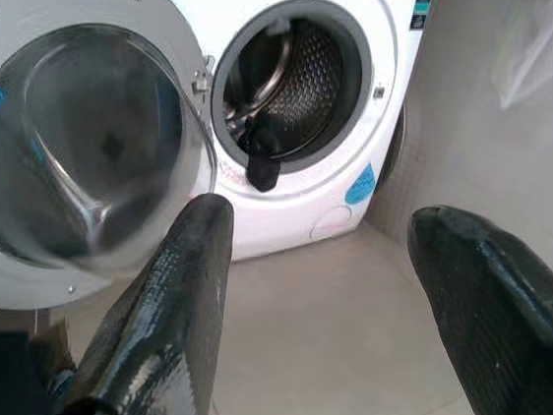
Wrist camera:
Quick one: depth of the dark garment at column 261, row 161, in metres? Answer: 0.824 m
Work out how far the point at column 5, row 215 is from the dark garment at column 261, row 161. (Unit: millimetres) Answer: 489 mm
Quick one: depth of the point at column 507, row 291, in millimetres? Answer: 64 mm
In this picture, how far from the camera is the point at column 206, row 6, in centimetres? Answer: 59.2 cm
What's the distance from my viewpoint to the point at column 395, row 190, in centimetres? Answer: 109.6 cm
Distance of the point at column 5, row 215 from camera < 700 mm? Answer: Yes
